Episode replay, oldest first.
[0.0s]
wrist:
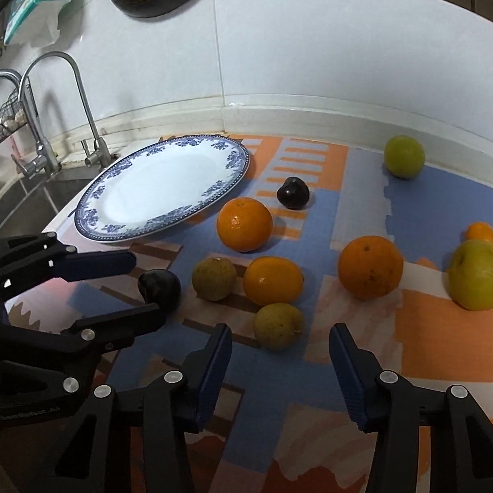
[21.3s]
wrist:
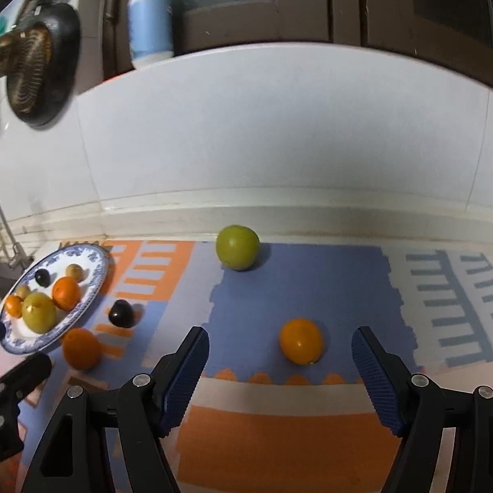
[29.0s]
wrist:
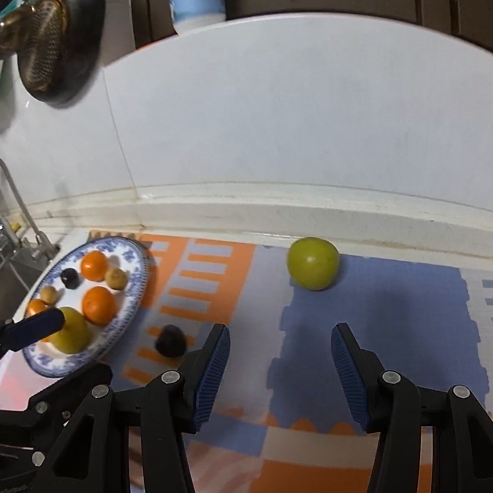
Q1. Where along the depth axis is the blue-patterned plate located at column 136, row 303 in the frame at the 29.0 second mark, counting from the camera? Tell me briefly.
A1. 21.9 centimetres or so.

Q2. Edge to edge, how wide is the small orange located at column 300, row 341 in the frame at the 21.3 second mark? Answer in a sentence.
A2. It's about 3.4 centimetres across.

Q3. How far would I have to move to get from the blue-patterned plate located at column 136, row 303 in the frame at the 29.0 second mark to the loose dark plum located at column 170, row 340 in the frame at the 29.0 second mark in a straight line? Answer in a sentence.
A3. The distance is about 6.9 centimetres.

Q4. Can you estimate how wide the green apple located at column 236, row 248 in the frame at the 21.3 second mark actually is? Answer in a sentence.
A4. It's about 4.9 centimetres across.

